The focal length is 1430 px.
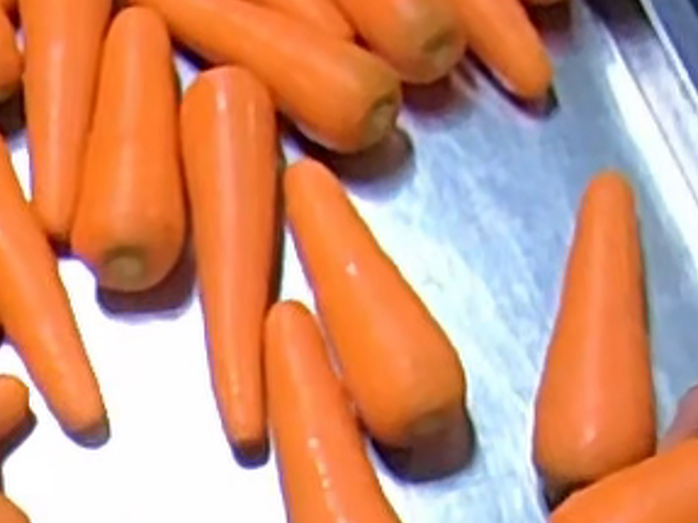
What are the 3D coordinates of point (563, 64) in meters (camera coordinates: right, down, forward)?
(0.104, -0.096, 0.712)

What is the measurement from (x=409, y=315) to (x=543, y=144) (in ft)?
0.515

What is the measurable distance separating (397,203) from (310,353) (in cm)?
11.0

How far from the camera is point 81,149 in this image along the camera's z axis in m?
0.662

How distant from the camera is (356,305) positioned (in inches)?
23.02

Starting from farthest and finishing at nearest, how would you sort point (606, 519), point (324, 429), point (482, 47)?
point (482, 47) > point (324, 429) > point (606, 519)

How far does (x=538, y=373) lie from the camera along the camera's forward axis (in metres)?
0.623

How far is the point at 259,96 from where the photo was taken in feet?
2.170

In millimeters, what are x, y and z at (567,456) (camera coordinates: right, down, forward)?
(85, 76, 566)

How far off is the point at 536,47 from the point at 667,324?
155 mm

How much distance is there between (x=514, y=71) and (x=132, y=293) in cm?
22.2

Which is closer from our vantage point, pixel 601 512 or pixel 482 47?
pixel 601 512

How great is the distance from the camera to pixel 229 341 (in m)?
0.610

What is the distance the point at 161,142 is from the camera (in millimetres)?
643

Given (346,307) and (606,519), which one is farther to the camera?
(346,307)

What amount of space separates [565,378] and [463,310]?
61 millimetres

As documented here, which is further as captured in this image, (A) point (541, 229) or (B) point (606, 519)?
(A) point (541, 229)

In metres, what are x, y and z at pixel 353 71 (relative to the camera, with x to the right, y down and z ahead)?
(0.002, -0.088, 0.667)

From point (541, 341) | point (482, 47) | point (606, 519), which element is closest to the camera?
point (606, 519)

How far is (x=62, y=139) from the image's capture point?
0.660 metres

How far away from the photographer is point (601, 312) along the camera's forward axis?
613 mm

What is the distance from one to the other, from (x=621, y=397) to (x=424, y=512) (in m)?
0.091

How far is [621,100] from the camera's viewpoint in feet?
2.311
